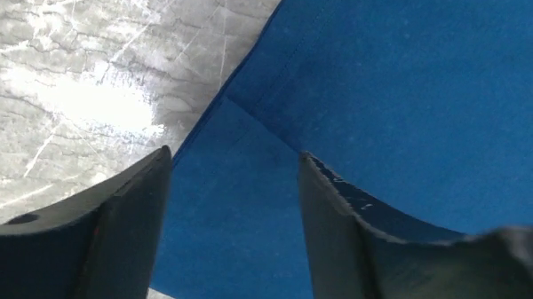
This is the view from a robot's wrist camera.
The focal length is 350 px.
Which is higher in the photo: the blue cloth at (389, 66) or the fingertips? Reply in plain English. The blue cloth at (389, 66) is higher in the photo.
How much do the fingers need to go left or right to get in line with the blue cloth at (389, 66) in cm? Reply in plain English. The left/right displacement of the blue cloth relative to the tool tip is 8.5 cm to the right.
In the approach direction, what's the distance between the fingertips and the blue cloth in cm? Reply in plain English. Ignoring sideways offset, the blue cloth is ahead of the fingertips along the tool axis by 6.5 cm.
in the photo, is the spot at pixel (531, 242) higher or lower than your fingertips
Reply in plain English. In the photo, the spot at pixel (531, 242) appears lower than the fingertips.
